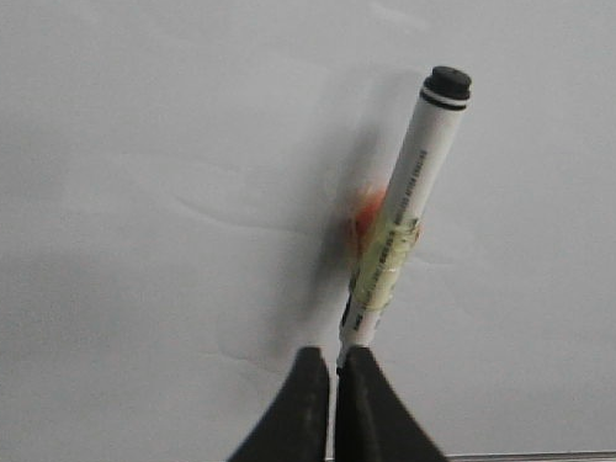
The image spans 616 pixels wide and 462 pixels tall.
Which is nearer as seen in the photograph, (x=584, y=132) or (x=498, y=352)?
(x=584, y=132)

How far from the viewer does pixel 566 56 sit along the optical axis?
206 mm

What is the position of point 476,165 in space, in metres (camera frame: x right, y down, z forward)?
(0.064, -0.025, 0.228)

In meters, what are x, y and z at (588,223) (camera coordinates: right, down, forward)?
(0.123, -0.003, 0.262)

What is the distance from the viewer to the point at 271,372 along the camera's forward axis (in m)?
0.273

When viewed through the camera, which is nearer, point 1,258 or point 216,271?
point 1,258

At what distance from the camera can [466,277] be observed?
26.5 cm

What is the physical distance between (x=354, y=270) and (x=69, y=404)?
0.128 meters

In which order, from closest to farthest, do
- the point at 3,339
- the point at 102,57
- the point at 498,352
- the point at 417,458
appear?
the point at 417,458, the point at 102,57, the point at 3,339, the point at 498,352

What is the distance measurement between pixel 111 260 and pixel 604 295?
0.232 meters

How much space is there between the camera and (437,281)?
10.35 inches

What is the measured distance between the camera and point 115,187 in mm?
197

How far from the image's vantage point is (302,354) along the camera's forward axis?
108mm

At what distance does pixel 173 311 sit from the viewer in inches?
9.28

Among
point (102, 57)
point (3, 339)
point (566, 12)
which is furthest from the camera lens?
point (3, 339)

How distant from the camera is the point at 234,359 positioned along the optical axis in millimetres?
261

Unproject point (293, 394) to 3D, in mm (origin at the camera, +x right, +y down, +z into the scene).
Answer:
(-2, 25, 93)

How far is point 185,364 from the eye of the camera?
0.256 m

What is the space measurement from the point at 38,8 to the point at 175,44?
0.035 meters

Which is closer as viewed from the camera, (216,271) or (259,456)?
(259,456)

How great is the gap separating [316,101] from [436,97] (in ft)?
0.127

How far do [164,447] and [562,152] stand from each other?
0.715 feet

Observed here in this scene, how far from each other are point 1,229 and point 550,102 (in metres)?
0.190
